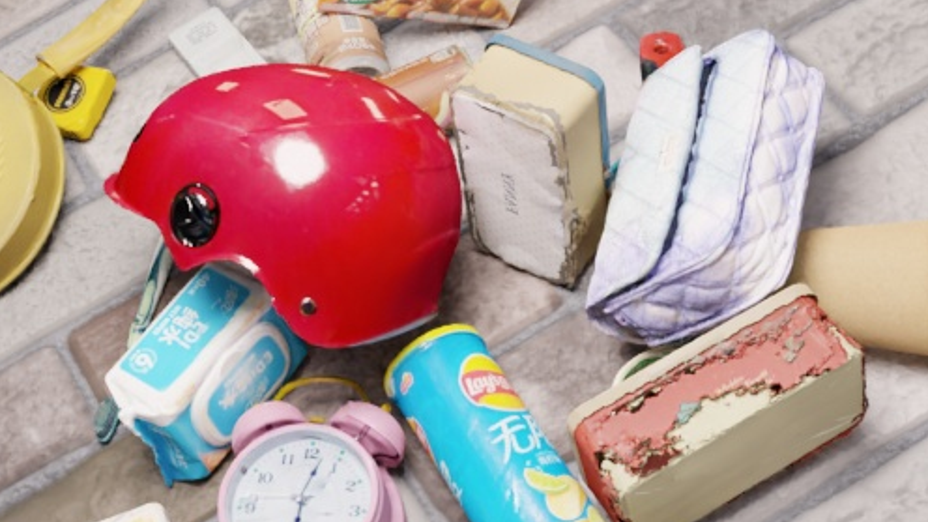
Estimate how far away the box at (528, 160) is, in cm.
110.7
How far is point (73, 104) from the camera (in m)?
1.332
